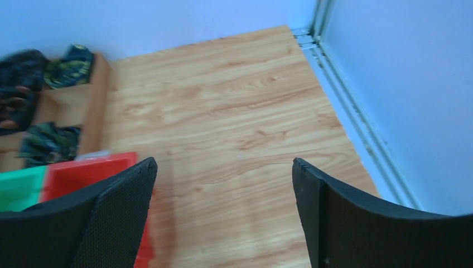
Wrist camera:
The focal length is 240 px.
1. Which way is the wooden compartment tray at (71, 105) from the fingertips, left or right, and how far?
Left 30.9cm
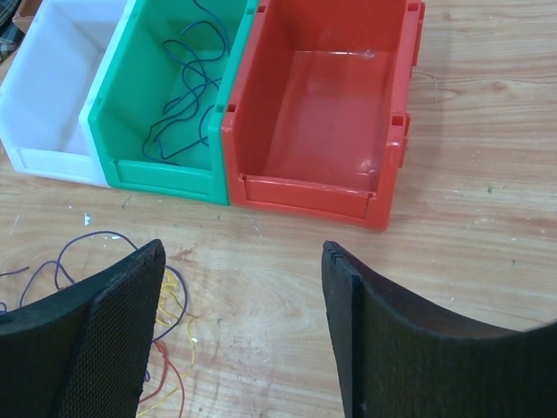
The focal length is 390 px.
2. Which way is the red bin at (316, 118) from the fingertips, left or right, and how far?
Right 5.6cm
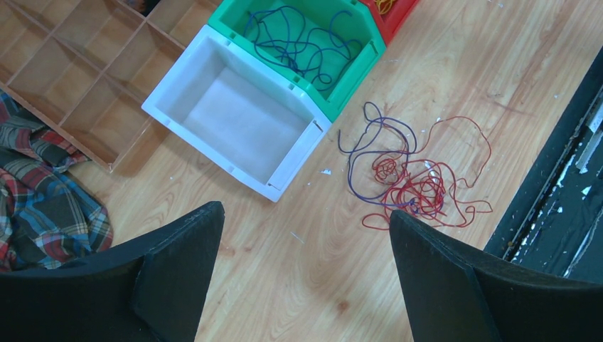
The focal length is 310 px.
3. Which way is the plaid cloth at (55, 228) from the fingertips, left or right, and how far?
Left 31.0cm
